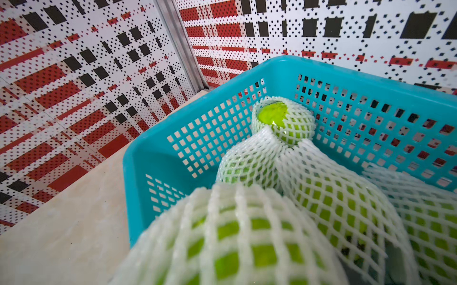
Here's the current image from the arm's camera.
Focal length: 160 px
If I wanted my jaws lined up with the fruit at (351, 211), how far would I slide sideways? 8.9 centimetres right
I need to center on the teal basket at (384, 122). Shift left or right? right
How much more must the gripper move forward for its fingers to be level with the fruit at (351, 211)? 2.2 centimetres
tcp to the teal basket at (384, 122) along the approach axis, how far 9.4 centimetres
